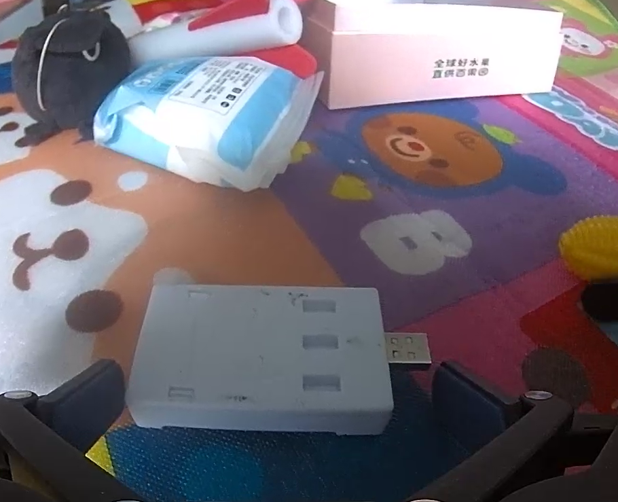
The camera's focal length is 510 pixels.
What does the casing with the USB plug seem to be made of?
Plastic
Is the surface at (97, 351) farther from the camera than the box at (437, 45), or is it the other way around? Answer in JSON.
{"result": "box at (437, 45)"}
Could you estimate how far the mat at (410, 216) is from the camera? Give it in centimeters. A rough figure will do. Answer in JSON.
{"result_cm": 23}
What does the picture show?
A gripper is poised around a pale rectangular device with a USB plug, on a colourful cartoon-patterned mat with a few other items behind it.
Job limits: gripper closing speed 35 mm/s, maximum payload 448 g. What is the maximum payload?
448 g
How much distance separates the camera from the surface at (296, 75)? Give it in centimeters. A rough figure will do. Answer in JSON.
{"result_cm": 25}
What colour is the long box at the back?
Pale pink
